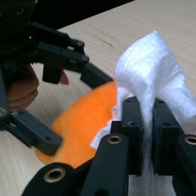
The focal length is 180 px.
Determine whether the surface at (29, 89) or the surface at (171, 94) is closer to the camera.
the surface at (171, 94)
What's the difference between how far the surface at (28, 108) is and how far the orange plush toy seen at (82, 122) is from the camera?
about 18.1 centimetres
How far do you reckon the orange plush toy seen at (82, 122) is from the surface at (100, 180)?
about 6.4 centimetres
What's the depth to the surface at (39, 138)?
about 12.4 centimetres
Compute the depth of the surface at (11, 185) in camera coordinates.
about 20.5 centimetres
